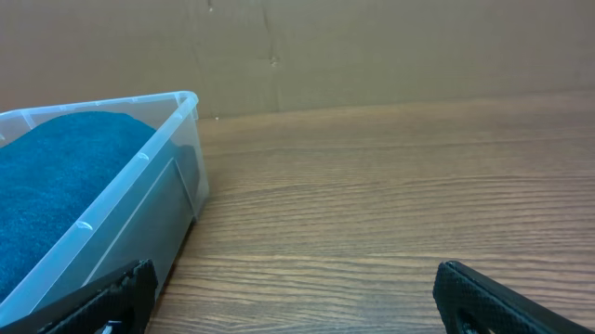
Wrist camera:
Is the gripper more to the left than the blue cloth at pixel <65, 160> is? No
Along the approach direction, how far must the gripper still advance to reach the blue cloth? Approximately 170 millimeters
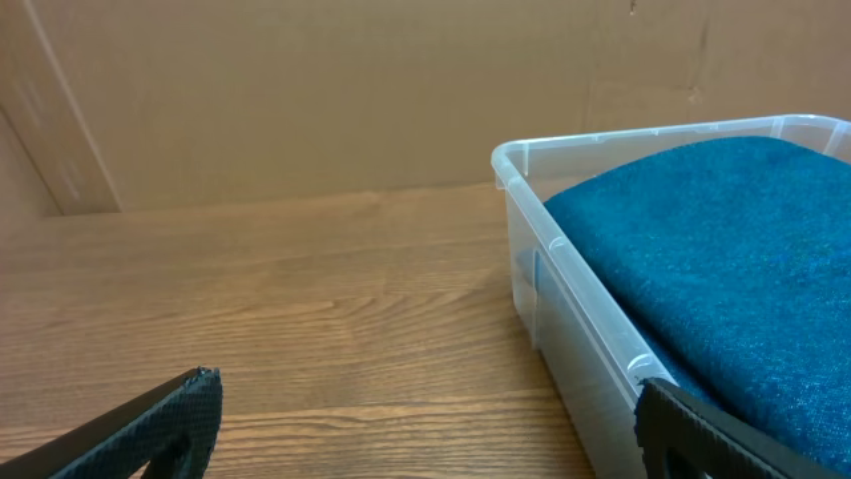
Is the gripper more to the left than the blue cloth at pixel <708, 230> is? Yes
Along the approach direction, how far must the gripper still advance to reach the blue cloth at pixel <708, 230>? Approximately 138 millimeters
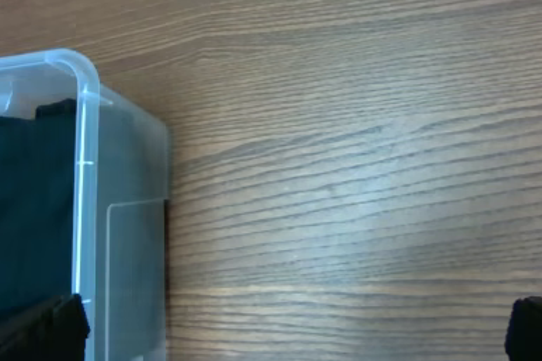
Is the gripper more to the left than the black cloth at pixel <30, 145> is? No
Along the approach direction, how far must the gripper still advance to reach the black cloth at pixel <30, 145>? Approximately 244 millimeters
